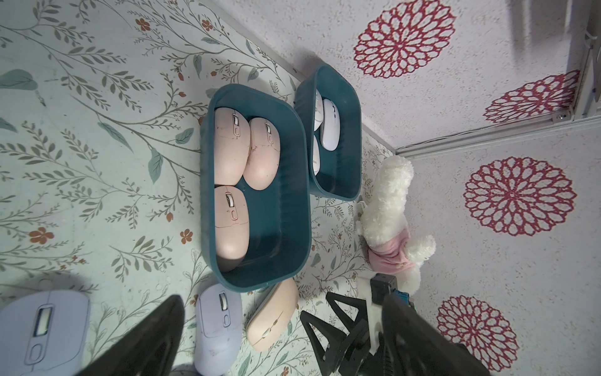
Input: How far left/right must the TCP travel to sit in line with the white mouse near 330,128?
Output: 10.1 centimetres right
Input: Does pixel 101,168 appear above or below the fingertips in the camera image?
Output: above
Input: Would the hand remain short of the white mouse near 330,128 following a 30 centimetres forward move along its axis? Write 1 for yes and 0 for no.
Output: 1
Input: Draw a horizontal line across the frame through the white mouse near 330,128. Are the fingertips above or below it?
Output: below
